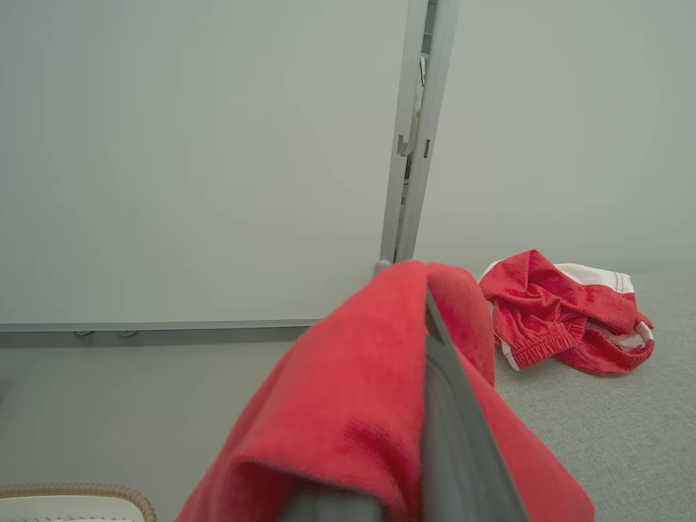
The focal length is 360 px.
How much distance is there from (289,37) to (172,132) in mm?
255

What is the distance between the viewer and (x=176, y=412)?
699 millimetres

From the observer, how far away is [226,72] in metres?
0.602

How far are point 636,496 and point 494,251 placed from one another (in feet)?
2.086

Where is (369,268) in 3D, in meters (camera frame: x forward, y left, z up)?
(0.795, -0.049, -0.017)

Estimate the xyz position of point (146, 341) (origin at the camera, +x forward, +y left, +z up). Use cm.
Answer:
(86.7, 46.1, -18.5)

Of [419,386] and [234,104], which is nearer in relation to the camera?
[419,386]

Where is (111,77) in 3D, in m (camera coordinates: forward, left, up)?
(0.588, 0.372, 0.290)

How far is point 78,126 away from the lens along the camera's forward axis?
618mm

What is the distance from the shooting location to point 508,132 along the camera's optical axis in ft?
2.248

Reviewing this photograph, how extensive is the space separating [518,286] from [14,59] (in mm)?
785

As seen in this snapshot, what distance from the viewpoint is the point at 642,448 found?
24.9 centimetres

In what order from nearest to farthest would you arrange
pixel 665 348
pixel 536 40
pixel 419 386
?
pixel 419 386
pixel 665 348
pixel 536 40

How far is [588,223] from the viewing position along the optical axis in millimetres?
798

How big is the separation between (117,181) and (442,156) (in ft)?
1.967

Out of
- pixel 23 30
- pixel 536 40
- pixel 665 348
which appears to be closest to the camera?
pixel 665 348

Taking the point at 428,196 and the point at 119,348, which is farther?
the point at 119,348

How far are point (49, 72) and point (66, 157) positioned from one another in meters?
0.132

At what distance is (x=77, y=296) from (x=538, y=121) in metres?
0.991

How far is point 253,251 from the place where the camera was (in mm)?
753

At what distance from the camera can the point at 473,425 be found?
60 millimetres

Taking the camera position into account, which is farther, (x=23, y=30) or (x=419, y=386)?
(x=23, y=30)

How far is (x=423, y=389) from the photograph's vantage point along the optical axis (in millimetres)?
69
